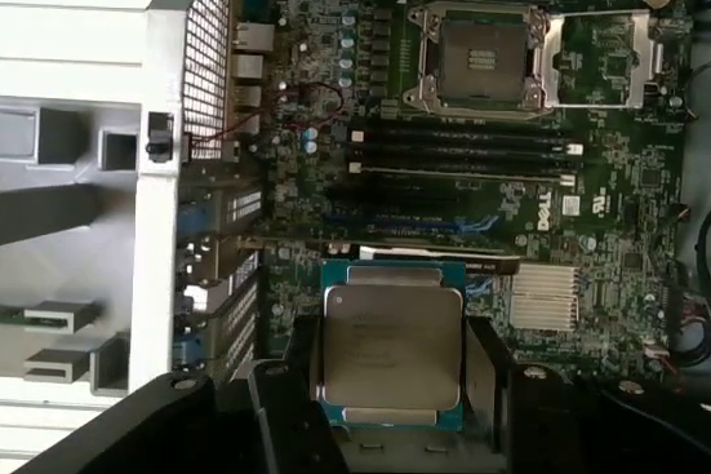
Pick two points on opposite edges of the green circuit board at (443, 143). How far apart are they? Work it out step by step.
Actual span ≈ 29.1 cm
Opposite edges: (262, 133), (682, 157)
Span in pixels = sqrt((682 - 262)^2 + (157 - 133)^2) = 421 px
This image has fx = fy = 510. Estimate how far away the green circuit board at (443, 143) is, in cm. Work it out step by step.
Distance from the camera = focal length * actual span / span in pixels = 510 * 29.1 / 421 = 35.3 cm
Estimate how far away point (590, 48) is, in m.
0.348
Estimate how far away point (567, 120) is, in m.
0.349
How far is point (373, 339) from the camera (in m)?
0.158
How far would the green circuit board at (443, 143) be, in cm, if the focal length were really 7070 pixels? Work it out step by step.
Distance from the camera = focal length * actual span / span in pixels = 7070 * 29.1 / 421 = 488.7 cm
